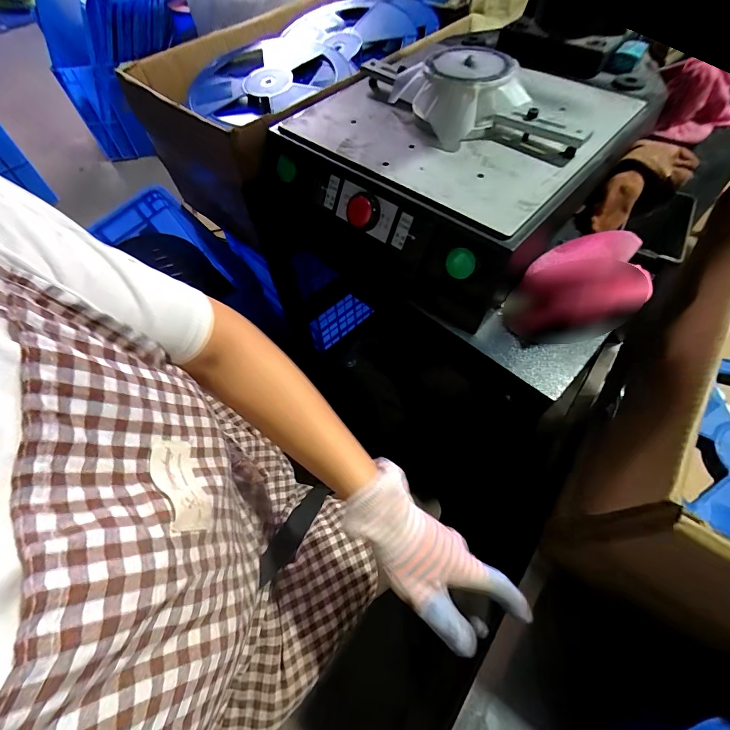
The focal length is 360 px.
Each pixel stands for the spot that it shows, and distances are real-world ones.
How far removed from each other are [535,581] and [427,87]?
2.155ft

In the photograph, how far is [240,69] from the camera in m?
0.799

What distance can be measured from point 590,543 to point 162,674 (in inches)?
14.77

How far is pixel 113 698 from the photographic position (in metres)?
0.158

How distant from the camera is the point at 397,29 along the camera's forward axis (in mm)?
684

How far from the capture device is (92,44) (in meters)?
1.633

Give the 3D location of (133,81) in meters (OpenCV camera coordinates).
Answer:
(-0.422, -0.517, 0.654)

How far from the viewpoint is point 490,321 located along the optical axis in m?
0.412

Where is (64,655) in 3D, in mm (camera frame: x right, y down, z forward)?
(-112, 109, 134)

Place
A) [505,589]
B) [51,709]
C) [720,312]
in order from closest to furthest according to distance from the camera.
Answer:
[51,709], [505,589], [720,312]

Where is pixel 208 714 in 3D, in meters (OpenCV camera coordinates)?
(-0.090, 0.201, 0.207)

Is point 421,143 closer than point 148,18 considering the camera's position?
Yes

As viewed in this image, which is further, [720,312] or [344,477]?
[720,312]

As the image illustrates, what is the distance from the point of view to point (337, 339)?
1148 millimetres

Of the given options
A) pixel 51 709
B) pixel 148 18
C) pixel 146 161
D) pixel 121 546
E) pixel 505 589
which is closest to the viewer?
pixel 51 709

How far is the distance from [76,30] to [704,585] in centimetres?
269.4

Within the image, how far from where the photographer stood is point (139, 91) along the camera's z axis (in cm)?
65.1

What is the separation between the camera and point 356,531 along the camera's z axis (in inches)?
11.52

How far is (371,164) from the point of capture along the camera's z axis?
1.388ft

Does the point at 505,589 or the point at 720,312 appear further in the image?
the point at 720,312

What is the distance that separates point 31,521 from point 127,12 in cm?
232.9

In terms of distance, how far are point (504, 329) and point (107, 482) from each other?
1.254 ft
